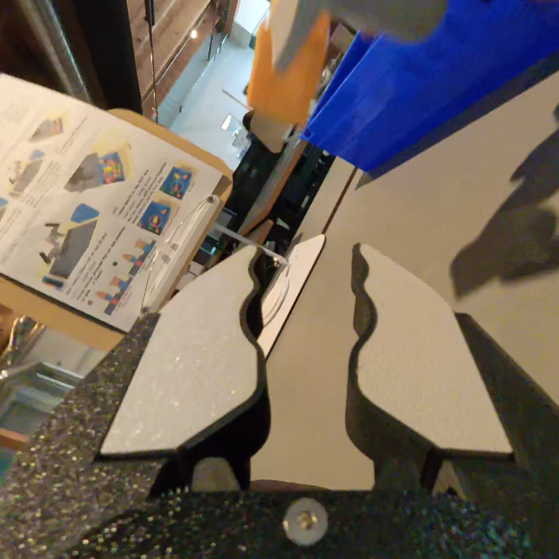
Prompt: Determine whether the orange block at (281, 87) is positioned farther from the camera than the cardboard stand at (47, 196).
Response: No

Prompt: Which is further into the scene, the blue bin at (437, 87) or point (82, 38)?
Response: Point (82, 38) is the more distant one.

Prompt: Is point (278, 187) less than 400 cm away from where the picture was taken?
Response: Yes

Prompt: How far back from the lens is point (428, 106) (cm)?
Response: 32.7 cm, roughly.

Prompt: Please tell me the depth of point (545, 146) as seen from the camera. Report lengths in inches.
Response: Close to 7.8 in.

